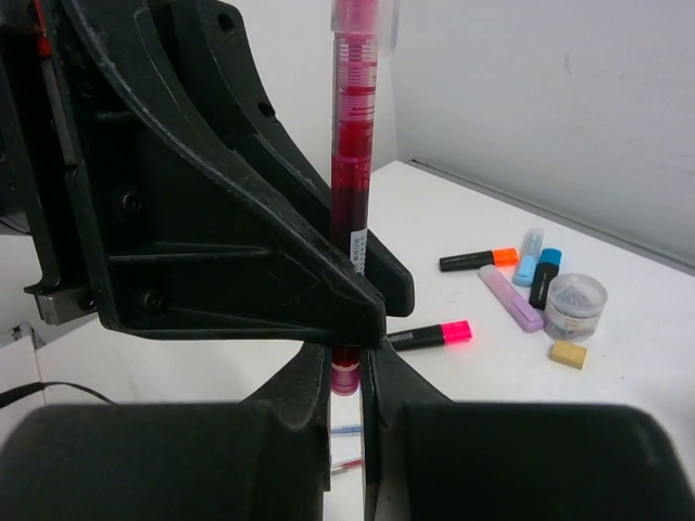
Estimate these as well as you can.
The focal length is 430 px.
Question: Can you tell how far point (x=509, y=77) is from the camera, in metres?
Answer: 0.686m

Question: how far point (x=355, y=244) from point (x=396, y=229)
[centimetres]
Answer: 58.6cm

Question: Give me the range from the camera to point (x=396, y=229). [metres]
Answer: 0.694m

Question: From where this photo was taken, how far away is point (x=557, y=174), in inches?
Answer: 27.5in

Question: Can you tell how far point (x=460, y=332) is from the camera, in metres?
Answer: 0.493m

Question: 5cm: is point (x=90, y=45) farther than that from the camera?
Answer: yes

